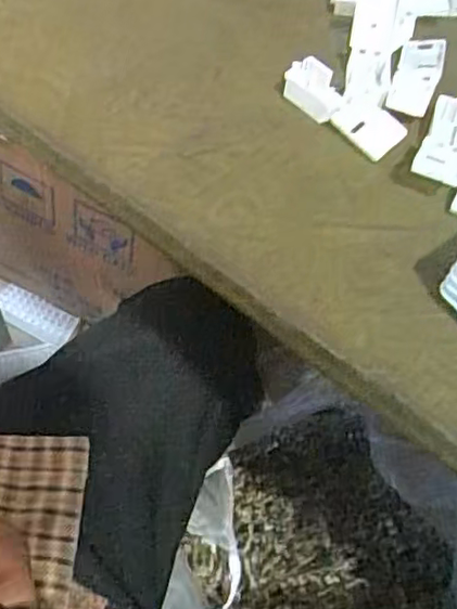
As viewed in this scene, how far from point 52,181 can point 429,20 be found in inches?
23.39

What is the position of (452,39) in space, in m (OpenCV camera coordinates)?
(0.107, -0.127, 0.328)

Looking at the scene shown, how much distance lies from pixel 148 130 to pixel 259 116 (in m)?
0.050

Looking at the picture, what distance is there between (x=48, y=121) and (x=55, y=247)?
0.627 meters

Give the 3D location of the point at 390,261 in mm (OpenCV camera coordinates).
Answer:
(62, -17, 266)

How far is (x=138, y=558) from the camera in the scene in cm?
41.6

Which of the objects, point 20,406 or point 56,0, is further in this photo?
point 20,406

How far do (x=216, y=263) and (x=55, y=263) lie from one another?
2.321ft

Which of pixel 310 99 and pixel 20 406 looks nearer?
pixel 310 99

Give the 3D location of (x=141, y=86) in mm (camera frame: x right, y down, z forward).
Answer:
(-38, -96, 303)

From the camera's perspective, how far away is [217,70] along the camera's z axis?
1.033ft

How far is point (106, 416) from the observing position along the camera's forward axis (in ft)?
1.387

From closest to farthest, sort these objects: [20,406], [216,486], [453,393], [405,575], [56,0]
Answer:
[453,393], [56,0], [20,406], [216,486], [405,575]

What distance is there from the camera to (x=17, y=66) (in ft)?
0.994

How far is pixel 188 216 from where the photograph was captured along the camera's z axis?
0.881 feet

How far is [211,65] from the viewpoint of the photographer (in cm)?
31.5

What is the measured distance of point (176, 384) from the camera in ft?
1.437

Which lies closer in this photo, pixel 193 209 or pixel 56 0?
pixel 193 209

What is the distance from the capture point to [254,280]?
0.843 ft

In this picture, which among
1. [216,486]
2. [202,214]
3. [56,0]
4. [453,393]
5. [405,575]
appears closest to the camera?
[453,393]

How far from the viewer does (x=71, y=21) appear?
324mm

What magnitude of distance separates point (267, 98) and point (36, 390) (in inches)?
9.31

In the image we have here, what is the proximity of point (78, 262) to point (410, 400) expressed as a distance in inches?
28.51
